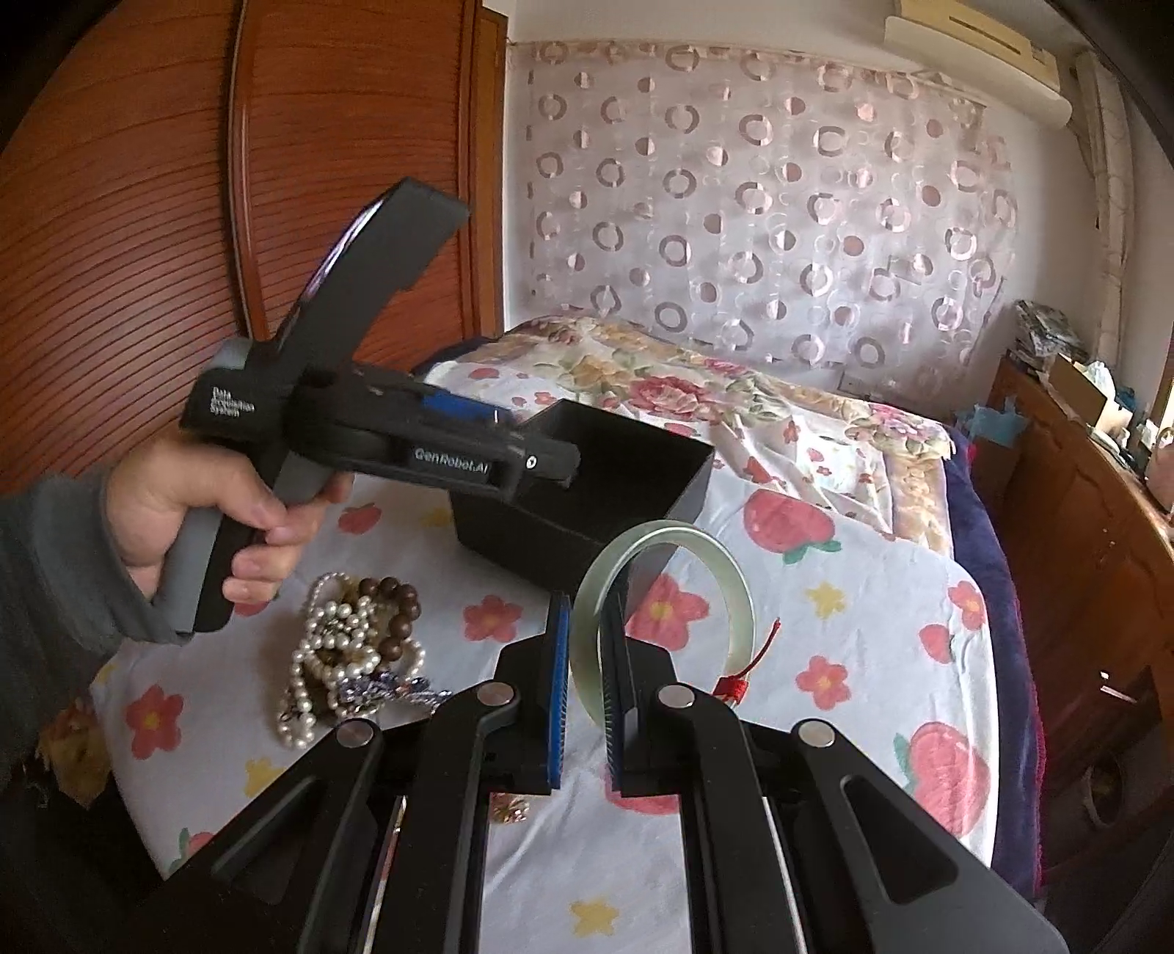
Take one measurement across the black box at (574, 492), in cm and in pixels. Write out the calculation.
Physical size ≈ 15.3 cm
Edges: (479, 554), (670, 432)
Size in pixels = √((670 - 479)² + (554 - 432)²) = 227 px
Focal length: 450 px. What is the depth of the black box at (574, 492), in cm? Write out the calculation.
Distance from the camera = focal length × physical size / size in pixels = 450 × 15.3 / 227 = 30.3 cm
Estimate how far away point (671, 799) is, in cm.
16.8
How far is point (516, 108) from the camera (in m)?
1.616
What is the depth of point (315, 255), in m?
0.755
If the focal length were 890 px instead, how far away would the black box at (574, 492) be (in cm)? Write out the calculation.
Distance from the camera = focal length × physical size / size in pixels = 890 × 15.3 / 227 = 60.0 cm
